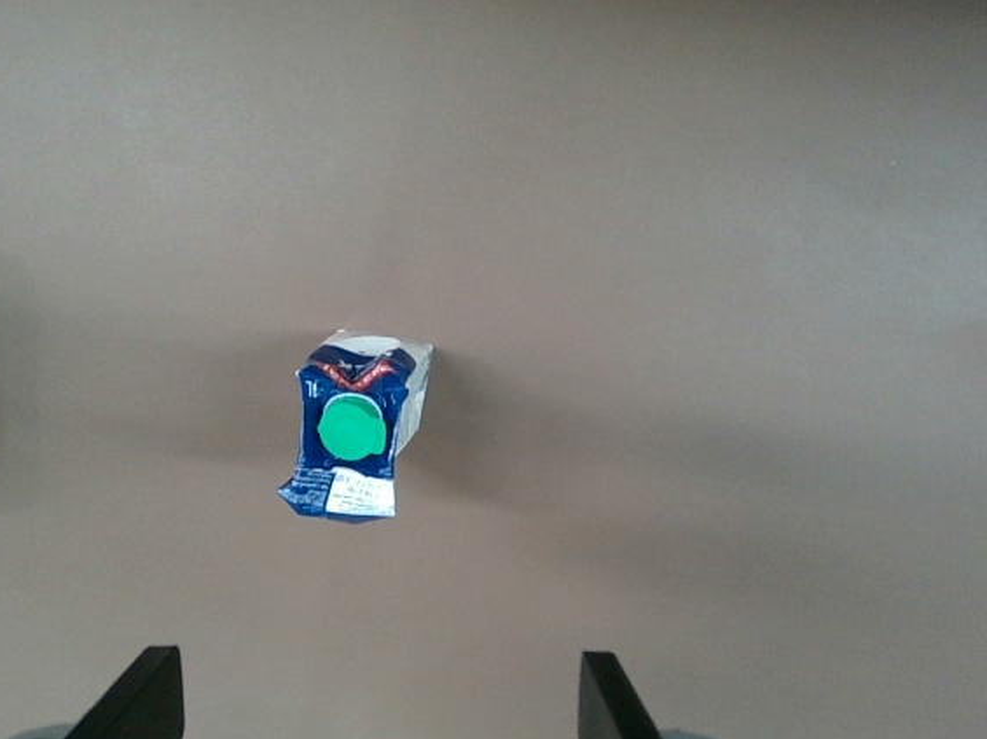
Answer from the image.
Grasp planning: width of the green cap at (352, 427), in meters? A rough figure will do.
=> 0.03
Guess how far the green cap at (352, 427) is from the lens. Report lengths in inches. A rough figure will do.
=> 13
